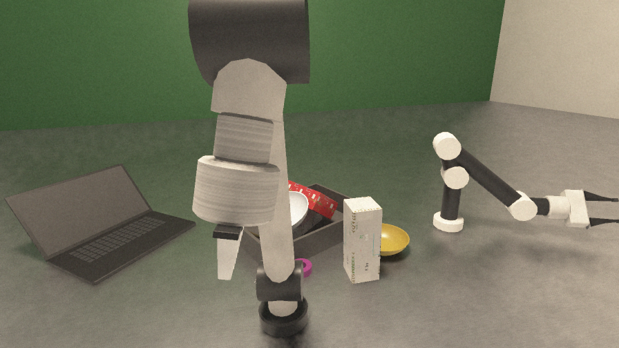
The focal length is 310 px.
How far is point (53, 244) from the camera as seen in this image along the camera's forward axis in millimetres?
932

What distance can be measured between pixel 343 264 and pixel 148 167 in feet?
4.653

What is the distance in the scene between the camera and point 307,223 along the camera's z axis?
3.353 feet

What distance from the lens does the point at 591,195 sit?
91.9 cm

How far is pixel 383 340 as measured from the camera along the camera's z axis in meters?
0.617

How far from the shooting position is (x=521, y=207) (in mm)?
930

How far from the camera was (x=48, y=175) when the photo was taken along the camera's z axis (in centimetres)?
169.7

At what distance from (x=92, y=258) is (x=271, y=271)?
2.120 feet

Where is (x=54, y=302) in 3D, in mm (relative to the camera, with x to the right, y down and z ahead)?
(-624, 316, 753)

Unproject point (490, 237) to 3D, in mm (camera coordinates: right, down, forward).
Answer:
(565, 198, 959)

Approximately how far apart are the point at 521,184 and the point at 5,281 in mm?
1846

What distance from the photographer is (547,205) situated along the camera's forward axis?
924mm

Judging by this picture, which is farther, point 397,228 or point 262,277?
point 397,228

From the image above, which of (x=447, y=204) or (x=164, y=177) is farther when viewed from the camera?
(x=164, y=177)

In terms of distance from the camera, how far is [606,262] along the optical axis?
82.2cm

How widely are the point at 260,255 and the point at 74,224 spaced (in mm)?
647

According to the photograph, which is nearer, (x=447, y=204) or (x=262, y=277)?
(x=262, y=277)

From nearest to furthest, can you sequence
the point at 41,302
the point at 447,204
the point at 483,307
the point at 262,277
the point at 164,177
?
1. the point at 262,277
2. the point at 483,307
3. the point at 41,302
4. the point at 447,204
5. the point at 164,177

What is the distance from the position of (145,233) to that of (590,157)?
7.156 feet

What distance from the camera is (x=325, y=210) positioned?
0.985 m

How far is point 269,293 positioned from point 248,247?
0.314 metres

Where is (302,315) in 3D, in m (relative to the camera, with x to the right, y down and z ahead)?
(-0.014, 0.297, 0.643)

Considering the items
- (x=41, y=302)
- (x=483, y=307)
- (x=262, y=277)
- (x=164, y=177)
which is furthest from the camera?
(x=164, y=177)
